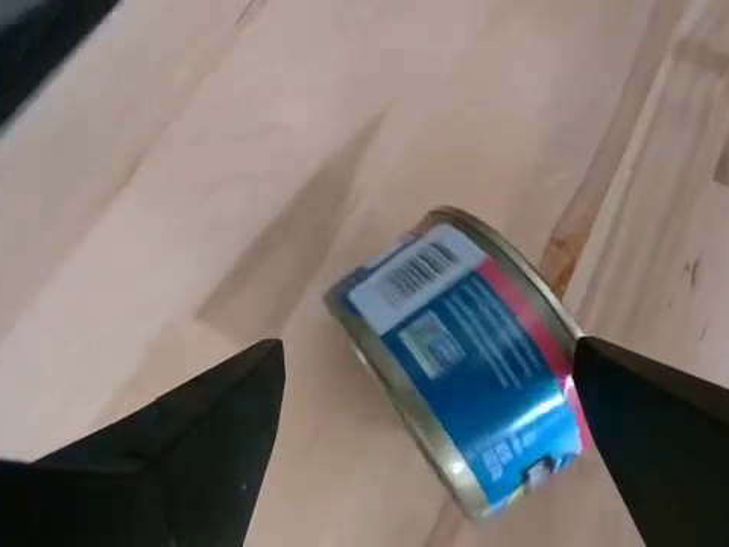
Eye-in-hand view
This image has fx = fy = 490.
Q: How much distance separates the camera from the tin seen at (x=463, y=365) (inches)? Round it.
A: Roughly 4 inches from the viewpoint.
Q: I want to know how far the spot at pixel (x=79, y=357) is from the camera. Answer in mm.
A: The depth is 180 millimetres.
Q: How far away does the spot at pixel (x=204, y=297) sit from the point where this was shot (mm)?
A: I'd estimate 189 millimetres.
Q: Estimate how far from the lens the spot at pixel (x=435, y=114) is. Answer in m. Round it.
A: Roughly 0.22 metres from the viewpoint.
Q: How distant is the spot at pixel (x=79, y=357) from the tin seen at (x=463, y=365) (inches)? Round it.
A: Roughly 6 inches in a straight line.
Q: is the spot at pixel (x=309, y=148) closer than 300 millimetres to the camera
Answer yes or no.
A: yes
